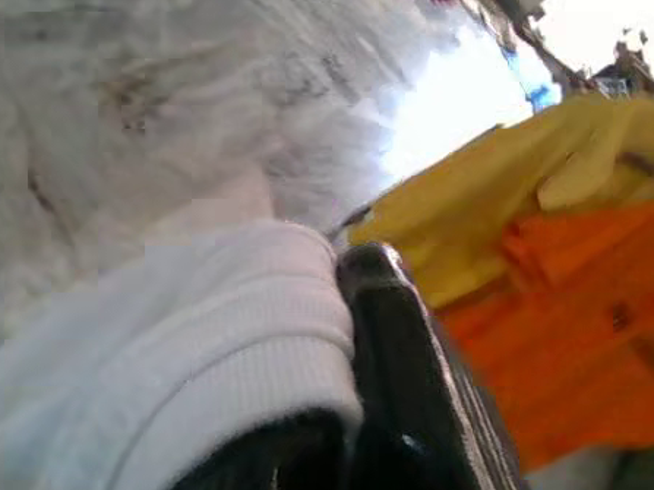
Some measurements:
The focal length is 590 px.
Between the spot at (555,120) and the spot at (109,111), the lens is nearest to the spot at (555,120).
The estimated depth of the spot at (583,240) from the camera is 24.1 inches.
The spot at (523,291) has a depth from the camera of 26.8 inches.
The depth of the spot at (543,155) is 25.2 inches.
